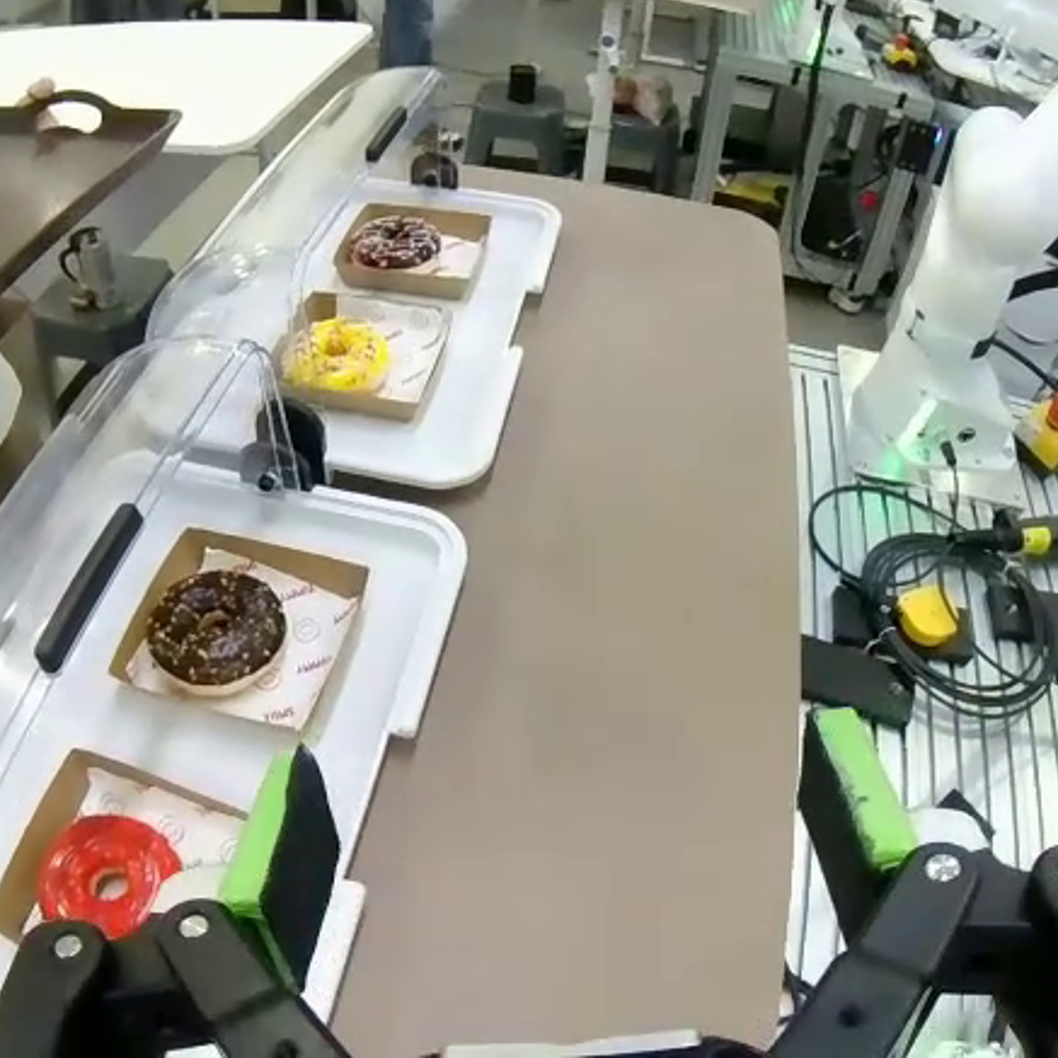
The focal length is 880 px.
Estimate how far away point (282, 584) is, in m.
0.61
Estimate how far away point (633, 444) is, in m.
0.74
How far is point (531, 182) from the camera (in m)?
1.04
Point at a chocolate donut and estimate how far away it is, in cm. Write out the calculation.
Position in the image: (395, 240)
Endpoints: (354, 242), (439, 242)
Size in pixels = 439 − 354 = 85 px
Physical size ≈ 8.5 cm
Depth = focal length × physical size / size in pixels = 880 × 8.5 / 85 = 88.0 cm
